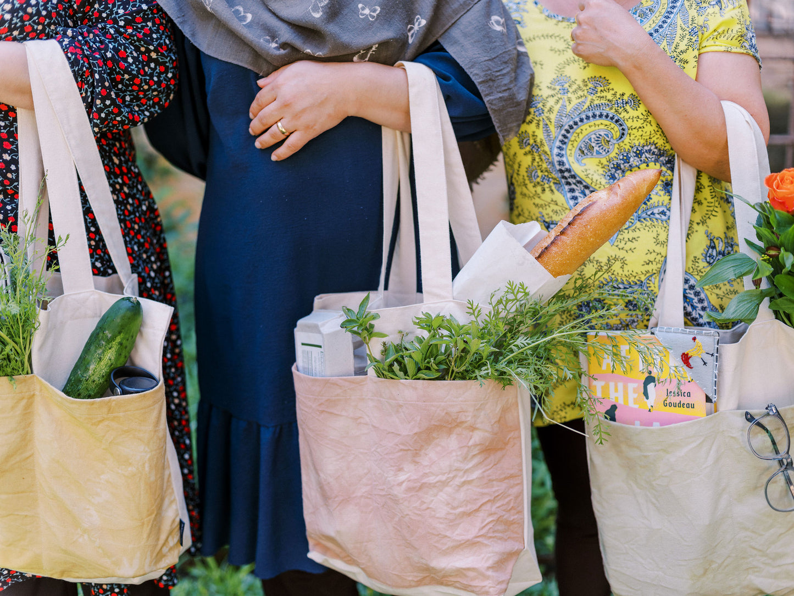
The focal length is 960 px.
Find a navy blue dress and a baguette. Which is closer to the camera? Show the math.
Navy blue dress: at (273, 291), depth ~ 162.7 cm
Baguette: at (594, 223), depth ~ 143.7 cm
Comparison: 143.7 < 162.7
Answer: baguette
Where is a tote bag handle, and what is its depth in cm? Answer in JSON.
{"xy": [61, 159], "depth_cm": 148.9}
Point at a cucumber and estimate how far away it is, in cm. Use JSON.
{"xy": [105, 349], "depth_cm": 145.1}
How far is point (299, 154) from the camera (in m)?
1.602
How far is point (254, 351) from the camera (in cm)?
165.7
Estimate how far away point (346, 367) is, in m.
1.517
